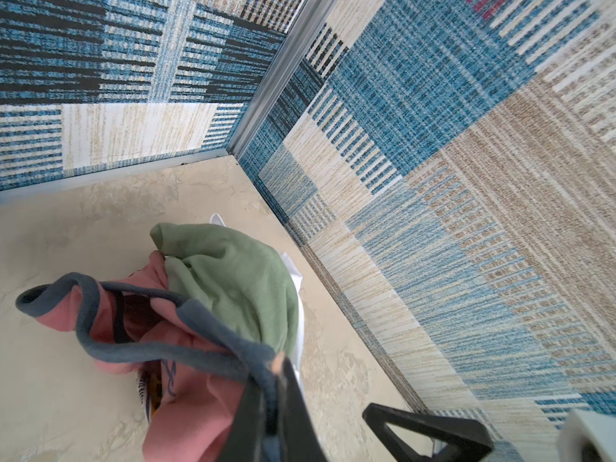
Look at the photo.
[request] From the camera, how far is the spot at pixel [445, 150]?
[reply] That's 43.2 cm.
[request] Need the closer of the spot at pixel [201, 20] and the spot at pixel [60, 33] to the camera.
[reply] Closer: the spot at pixel [60, 33]
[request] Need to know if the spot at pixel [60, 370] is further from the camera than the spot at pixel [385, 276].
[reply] No.
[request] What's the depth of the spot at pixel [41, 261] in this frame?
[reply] I'd say 27.0 cm.
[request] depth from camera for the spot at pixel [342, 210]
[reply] About 55.8 cm from the camera.
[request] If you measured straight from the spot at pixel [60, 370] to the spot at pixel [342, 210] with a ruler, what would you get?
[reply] I get 48.9 cm.
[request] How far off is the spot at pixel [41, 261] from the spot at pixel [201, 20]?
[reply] About 35.3 cm apart.
